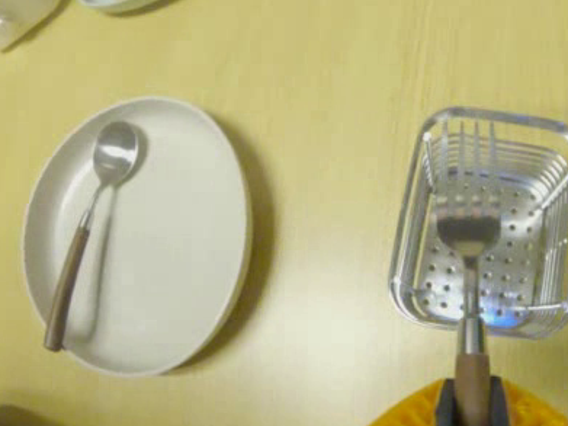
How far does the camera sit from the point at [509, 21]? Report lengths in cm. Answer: Around 31.2 centimeters.
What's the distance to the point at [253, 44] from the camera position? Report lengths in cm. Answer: Around 38.5 centimeters.
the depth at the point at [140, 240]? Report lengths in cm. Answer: Around 36.6 centimeters.
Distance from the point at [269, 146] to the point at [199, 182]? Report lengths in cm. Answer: Around 6.0 centimeters.
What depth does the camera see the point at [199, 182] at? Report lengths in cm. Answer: Around 35.4 centimeters.
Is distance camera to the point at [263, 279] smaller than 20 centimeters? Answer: No.
